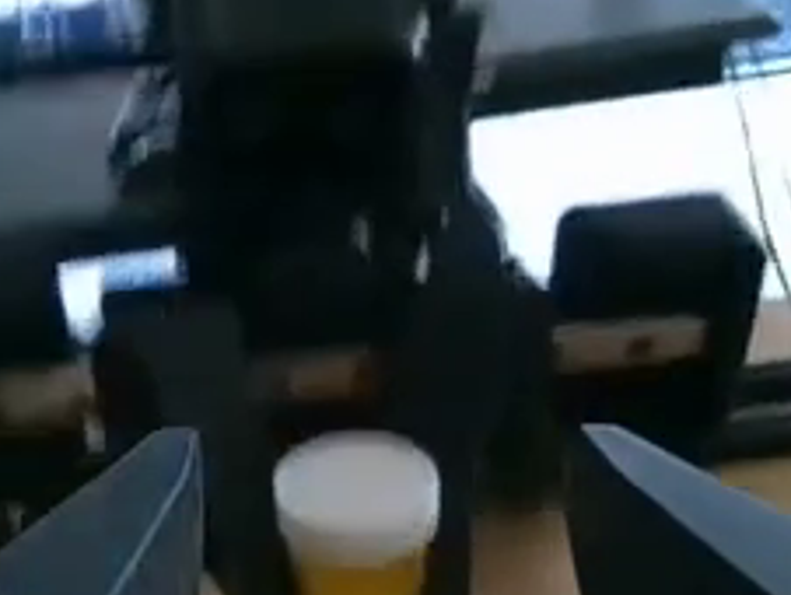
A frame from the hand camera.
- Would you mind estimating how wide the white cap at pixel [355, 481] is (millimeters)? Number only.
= 26
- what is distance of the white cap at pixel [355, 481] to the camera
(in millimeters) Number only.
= 186
